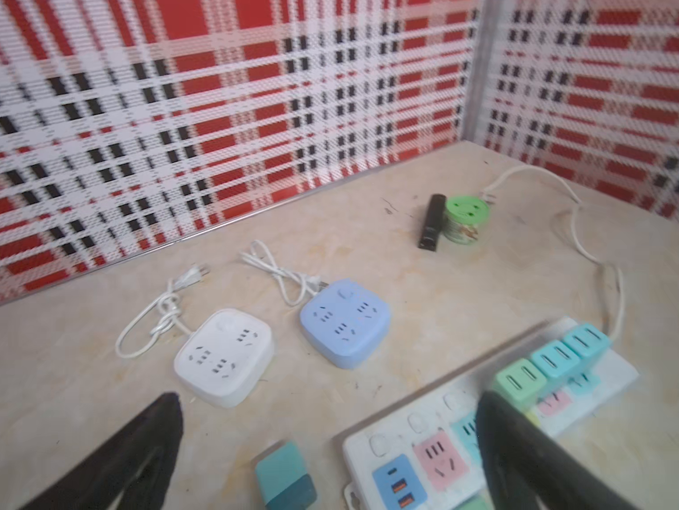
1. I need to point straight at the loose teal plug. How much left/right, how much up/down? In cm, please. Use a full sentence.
Centering the claw on the loose teal plug means moving it 3.6 centimeters to the left and 20.5 centimeters down.
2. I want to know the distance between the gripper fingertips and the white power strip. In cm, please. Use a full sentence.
Distance from the claw tips to the white power strip is estimated at 21.9 centimeters.
